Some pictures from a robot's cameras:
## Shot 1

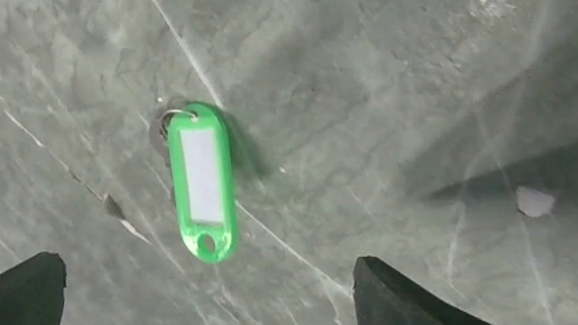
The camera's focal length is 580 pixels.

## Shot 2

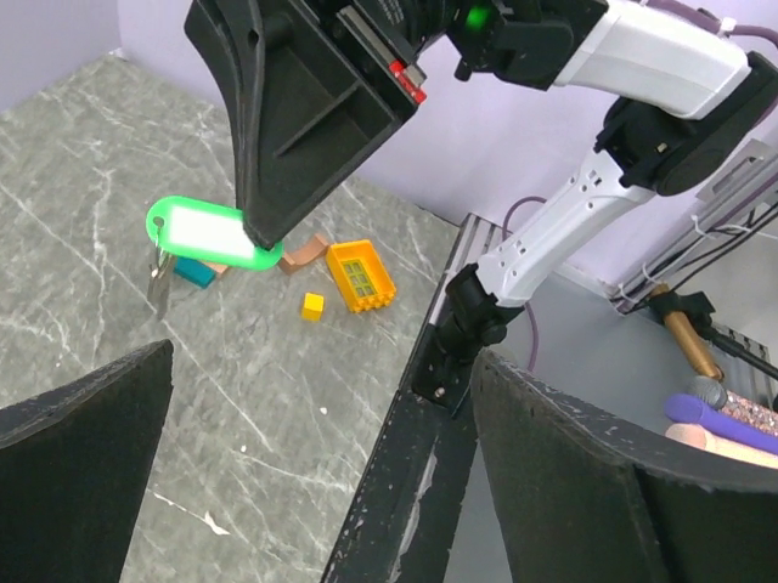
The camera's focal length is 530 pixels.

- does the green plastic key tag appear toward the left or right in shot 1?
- left
